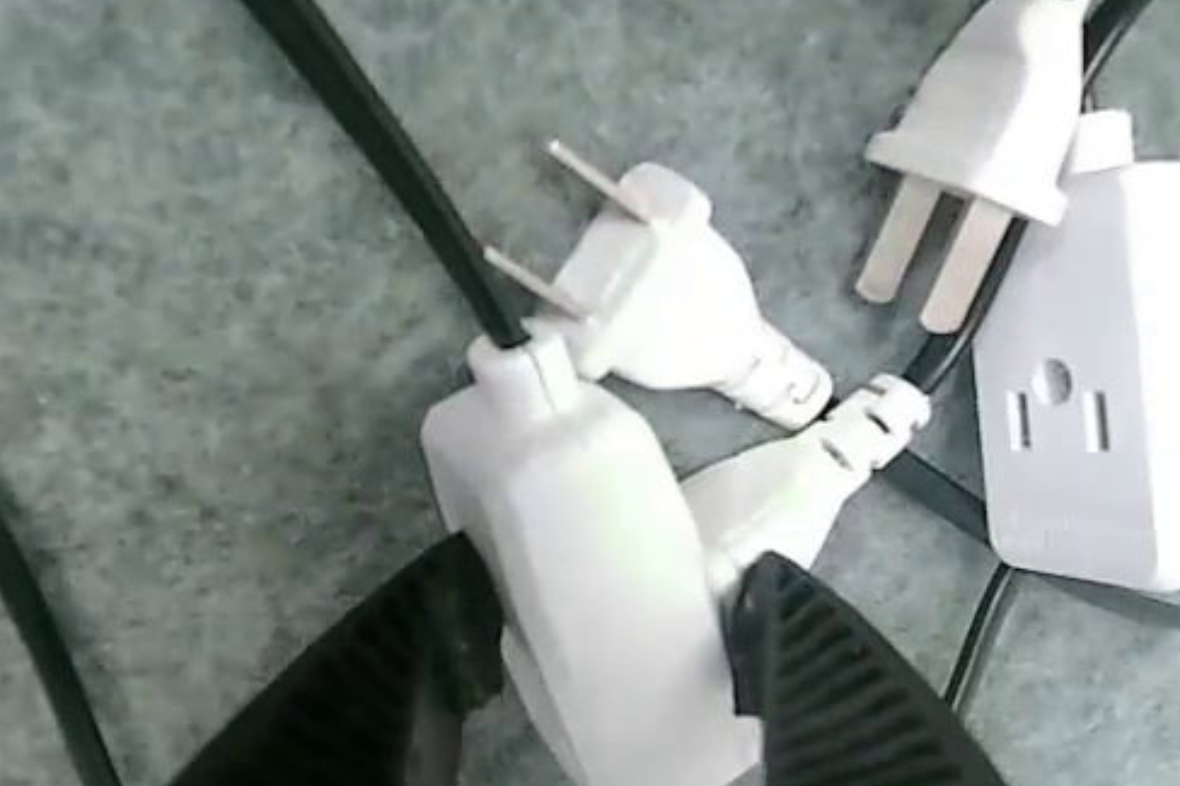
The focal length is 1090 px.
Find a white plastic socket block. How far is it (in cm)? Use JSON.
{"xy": [1125, 397], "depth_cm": 14.9}
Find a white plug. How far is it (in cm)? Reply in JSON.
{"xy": [651, 301], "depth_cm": 13.4}
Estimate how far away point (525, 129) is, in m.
0.131
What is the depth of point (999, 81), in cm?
14.0
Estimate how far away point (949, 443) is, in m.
0.172
